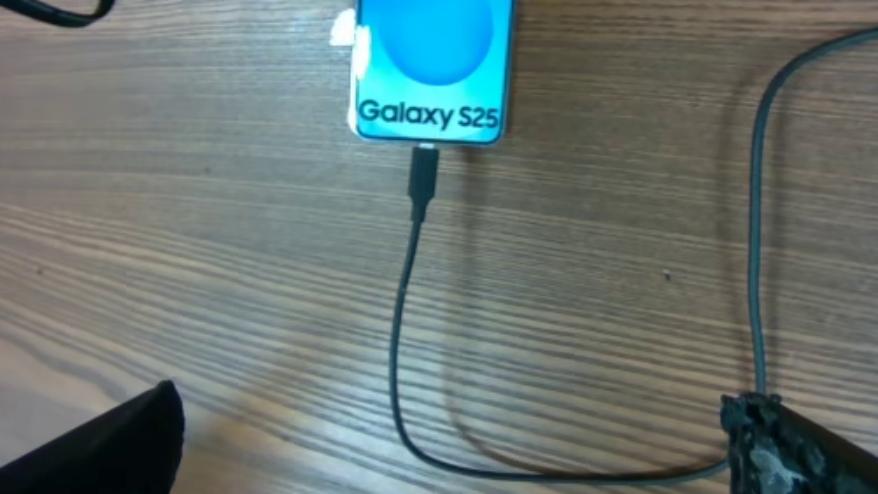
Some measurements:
With depth held fixed, what translation aligns the gripper with the phone? Left 11 millimetres, up 39 millimetres
Robot, how far forward along the gripper's axis is the phone from your fingertips? Roughly 175 millimetres
